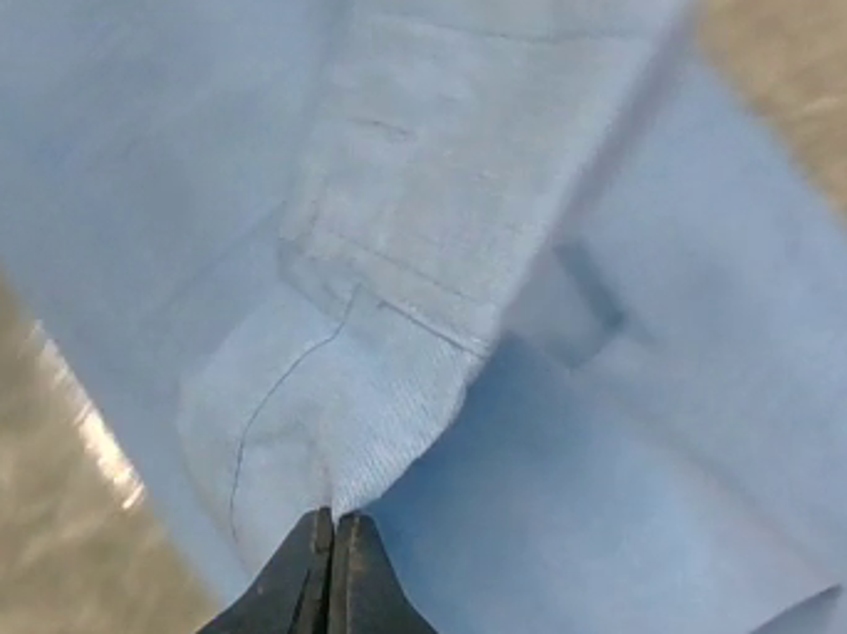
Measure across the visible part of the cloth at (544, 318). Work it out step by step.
True size ~ 26.2 cm
Endpoints: (209, 579), (773, 142)
Size in the image = sqrt((773 - 209)**2 + (579 - 142)**2) = 713 px
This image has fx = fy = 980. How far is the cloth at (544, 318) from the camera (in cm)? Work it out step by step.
Depth = focal length * true size / size in the image = 980 * 26.2 / 713 = 36.0 cm
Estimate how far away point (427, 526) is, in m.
0.338
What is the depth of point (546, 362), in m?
0.351
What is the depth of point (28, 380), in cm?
36.7
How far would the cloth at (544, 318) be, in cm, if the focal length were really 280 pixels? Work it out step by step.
Depth = focal length * true size / size in the image = 280 * 26.2 / 713 = 10.3 cm
